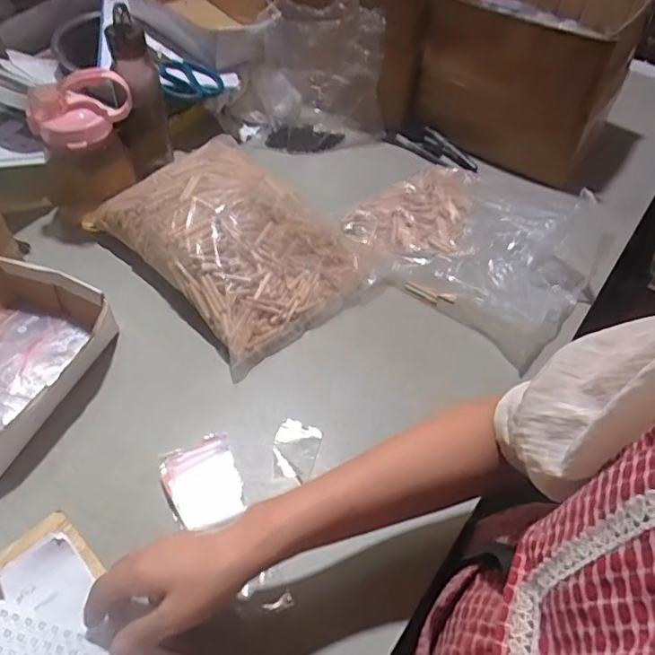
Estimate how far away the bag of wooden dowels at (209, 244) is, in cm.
73.6
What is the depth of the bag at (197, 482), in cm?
53.8
